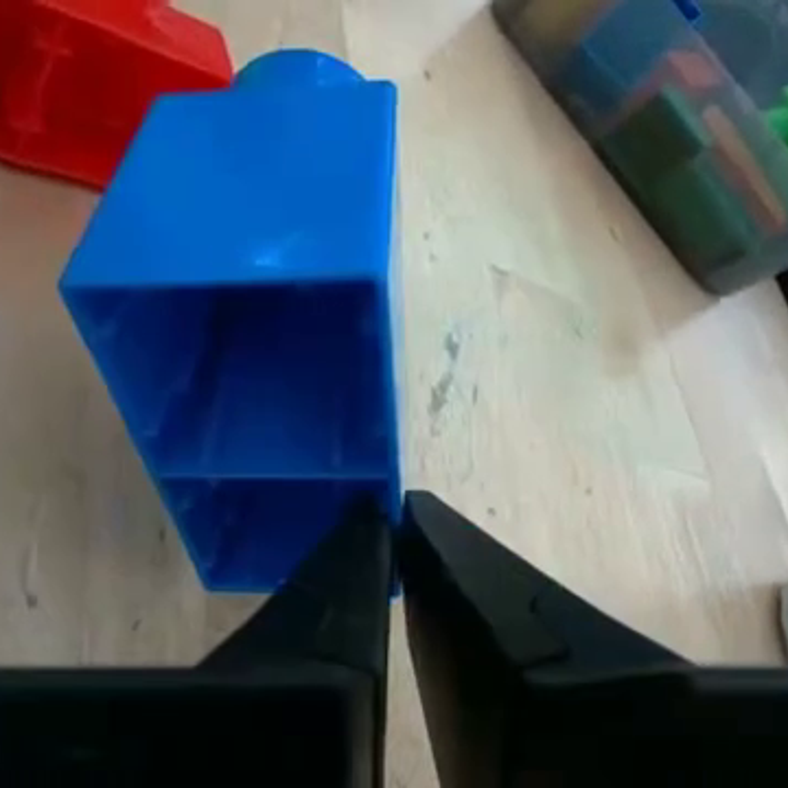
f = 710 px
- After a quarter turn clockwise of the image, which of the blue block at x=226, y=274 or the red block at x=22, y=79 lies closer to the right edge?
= the red block
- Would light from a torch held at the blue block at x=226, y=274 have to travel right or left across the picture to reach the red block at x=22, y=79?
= left
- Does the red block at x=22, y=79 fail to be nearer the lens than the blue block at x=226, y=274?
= yes
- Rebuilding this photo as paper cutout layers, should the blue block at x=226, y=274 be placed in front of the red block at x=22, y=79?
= yes
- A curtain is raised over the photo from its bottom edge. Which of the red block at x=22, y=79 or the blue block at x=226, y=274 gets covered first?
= the blue block
